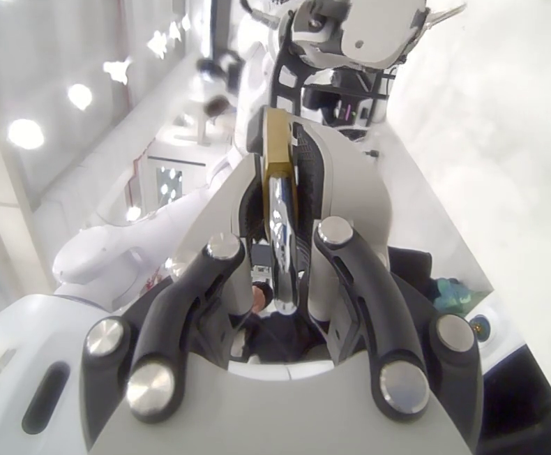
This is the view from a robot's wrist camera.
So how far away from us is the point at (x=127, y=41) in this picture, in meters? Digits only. 4.63
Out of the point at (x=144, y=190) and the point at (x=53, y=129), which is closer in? point at (x=53, y=129)
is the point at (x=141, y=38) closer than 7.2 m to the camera Yep.
